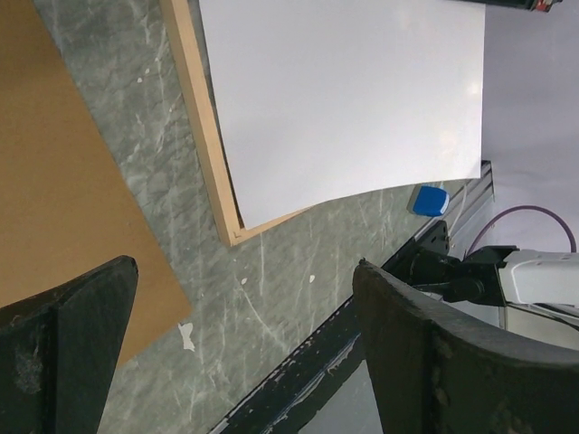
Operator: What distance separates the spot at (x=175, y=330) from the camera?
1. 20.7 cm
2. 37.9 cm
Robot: 2.
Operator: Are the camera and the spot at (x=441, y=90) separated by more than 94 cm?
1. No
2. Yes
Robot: 1.
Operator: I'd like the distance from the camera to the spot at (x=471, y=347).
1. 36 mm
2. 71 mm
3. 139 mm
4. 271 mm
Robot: 2.
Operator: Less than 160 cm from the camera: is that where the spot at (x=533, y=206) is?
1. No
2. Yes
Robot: 2.
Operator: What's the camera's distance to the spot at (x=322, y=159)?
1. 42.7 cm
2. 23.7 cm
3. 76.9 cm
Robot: 1.
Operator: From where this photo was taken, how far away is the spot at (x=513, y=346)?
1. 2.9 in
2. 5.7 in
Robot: 1.
